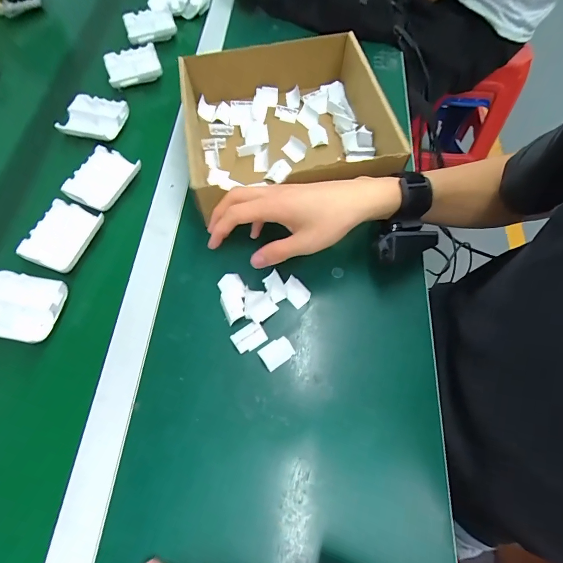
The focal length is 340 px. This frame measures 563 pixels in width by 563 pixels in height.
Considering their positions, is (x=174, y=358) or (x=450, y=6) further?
(x=450, y=6)

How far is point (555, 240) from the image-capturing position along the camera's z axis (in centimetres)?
23.1

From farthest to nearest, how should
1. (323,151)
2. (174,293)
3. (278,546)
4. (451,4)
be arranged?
(451,4) → (323,151) → (174,293) → (278,546)

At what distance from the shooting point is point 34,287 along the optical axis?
0.37 m

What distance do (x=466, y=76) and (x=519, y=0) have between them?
15.6 centimetres

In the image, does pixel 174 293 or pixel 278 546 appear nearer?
pixel 278 546

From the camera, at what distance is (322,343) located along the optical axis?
1.169ft

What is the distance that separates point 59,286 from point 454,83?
3.136 feet

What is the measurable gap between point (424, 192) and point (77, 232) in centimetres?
39.3

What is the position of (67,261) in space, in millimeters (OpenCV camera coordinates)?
(-248, -23, 396)

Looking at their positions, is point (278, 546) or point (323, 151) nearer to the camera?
point (278, 546)

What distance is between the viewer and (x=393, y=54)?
54.3 cm

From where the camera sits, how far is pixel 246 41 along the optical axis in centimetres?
59.7

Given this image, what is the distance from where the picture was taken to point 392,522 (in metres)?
0.30

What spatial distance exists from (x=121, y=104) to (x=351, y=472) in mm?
546

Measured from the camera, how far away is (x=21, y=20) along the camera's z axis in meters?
0.63

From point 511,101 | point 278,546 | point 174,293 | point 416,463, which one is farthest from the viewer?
point 511,101

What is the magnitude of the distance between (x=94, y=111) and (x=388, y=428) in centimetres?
55.3

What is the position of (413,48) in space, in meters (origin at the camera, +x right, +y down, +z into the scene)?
(0.212, -0.374, 0.553)

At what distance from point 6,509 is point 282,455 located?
1.034 ft

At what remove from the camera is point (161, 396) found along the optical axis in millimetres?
338

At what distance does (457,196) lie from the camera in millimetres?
344

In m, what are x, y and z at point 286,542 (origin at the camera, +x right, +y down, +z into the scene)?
(0.004, 0.219, 0.285)
